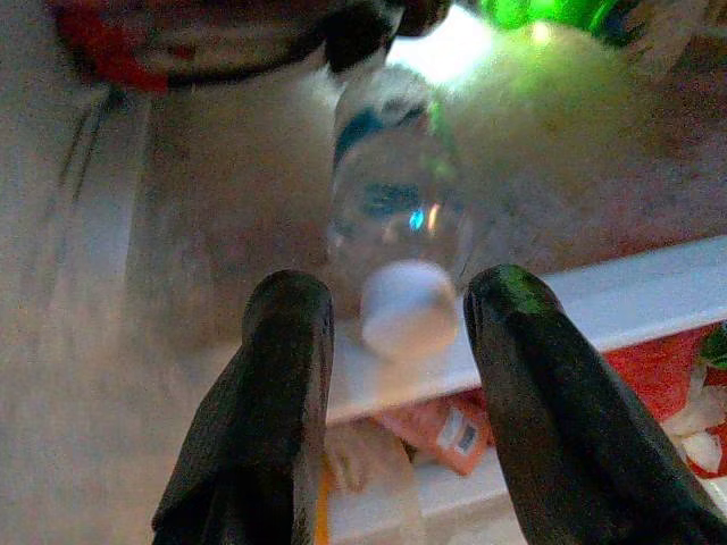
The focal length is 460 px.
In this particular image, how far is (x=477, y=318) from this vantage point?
97mm

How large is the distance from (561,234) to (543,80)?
158 millimetres

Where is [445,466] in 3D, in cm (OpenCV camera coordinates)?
(5.3, 13.6, 31.1)

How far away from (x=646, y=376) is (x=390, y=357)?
0.752 ft

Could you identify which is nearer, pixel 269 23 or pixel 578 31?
pixel 269 23

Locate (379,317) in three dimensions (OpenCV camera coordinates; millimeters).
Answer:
(4, 15, 136)

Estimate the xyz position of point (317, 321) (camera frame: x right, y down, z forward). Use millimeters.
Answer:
(-9, 10, 79)

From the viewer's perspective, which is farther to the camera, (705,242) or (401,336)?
(705,242)

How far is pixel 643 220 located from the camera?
21.4 centimetres

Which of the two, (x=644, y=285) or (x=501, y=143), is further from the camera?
(x=501, y=143)

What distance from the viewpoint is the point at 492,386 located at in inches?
3.48

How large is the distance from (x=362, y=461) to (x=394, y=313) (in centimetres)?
21.1

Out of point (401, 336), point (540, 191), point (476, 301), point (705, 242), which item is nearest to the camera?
point (476, 301)

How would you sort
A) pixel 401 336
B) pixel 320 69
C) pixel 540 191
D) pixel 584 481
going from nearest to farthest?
pixel 584 481, pixel 401 336, pixel 540 191, pixel 320 69

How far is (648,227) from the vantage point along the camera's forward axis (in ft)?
0.69

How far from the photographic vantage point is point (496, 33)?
0.36m

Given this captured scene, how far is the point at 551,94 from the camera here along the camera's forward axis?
0.30 metres

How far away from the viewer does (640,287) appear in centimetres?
16.7

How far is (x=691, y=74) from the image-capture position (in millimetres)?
317

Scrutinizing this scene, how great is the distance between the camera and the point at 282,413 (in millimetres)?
60

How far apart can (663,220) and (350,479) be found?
243mm

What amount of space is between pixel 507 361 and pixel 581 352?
0.01m

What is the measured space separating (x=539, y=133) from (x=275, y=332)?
248mm
